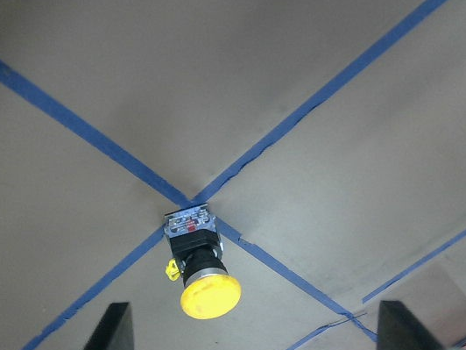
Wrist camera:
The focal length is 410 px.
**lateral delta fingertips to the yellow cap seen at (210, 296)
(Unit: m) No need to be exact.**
left by 0.02

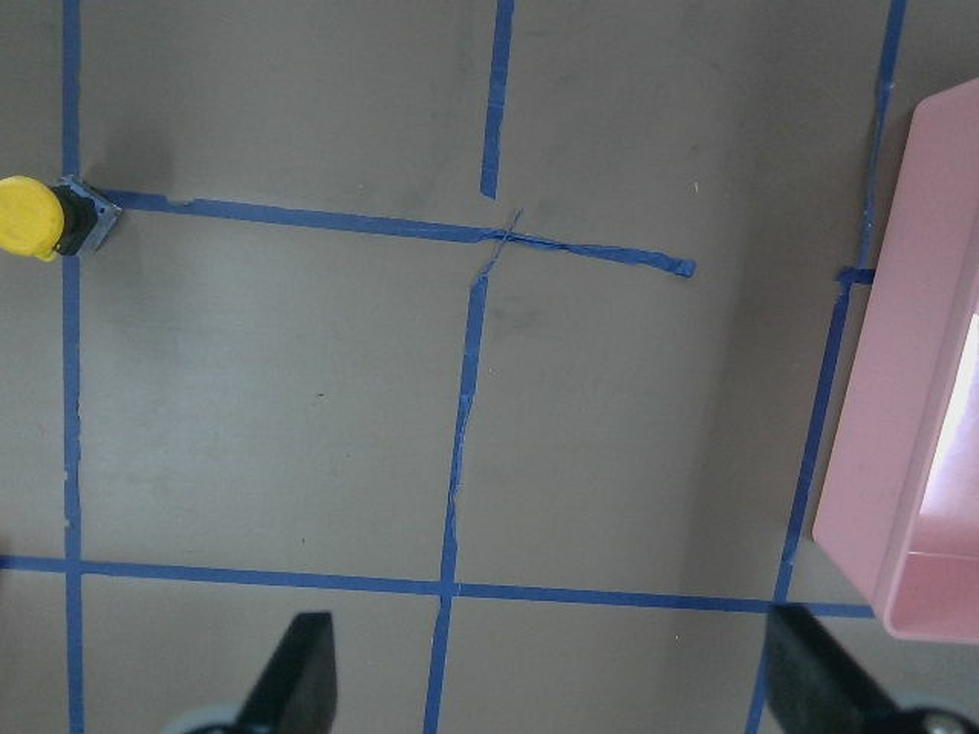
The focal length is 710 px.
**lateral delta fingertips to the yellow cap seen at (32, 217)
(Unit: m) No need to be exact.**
left by 0.24

